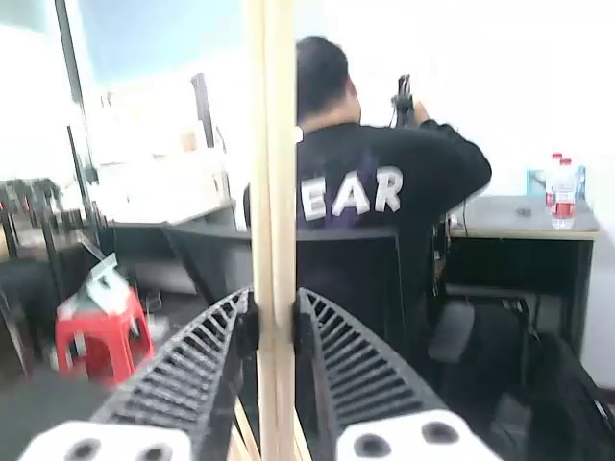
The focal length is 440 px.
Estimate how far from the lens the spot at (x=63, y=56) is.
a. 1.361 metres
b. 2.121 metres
b
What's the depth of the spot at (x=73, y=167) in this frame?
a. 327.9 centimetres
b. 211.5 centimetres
b
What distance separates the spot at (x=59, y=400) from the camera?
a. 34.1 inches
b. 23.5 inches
b
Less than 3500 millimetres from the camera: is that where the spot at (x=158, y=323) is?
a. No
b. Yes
b
